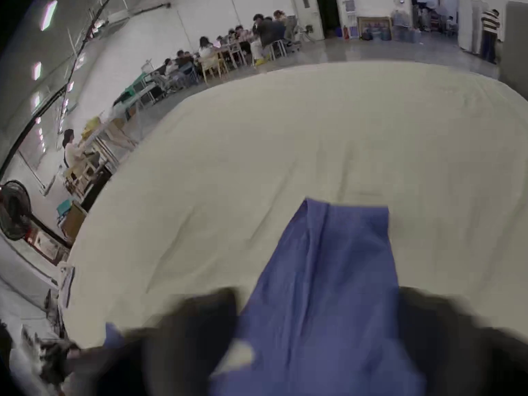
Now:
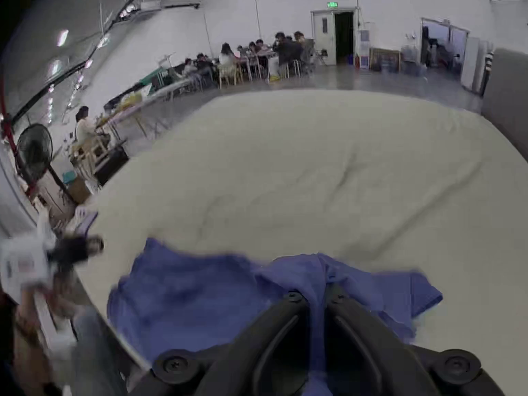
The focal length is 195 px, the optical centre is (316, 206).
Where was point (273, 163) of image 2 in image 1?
[217, 212]
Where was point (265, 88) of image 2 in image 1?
[251, 73]
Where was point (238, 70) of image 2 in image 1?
[221, 60]
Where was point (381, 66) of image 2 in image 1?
[372, 35]
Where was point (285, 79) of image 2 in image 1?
[271, 60]
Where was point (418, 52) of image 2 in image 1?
[409, 17]
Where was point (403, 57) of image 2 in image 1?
[394, 23]
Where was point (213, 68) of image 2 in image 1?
[195, 62]
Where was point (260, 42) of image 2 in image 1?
[239, 28]
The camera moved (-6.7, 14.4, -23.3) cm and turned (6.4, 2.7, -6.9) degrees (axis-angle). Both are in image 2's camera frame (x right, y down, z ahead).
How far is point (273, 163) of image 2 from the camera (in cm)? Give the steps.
In image 1: (217, 212)
Lens distortion: too large to triangulate
Depth by eye ≈ 53.6 cm
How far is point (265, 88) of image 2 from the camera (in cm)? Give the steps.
In image 1: (251, 73)
Lens distortion: too large to triangulate
Depth by eye ≈ 359.7 cm
